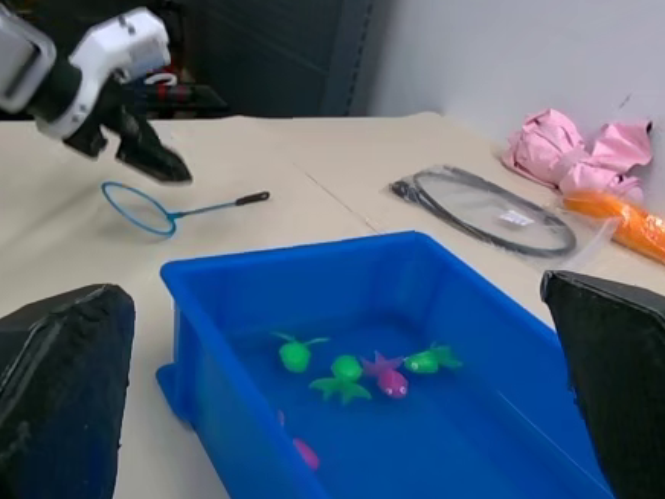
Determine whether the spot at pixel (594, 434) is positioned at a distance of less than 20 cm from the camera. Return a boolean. true
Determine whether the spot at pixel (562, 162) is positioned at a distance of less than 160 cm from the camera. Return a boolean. true
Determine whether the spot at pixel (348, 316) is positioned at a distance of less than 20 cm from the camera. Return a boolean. false
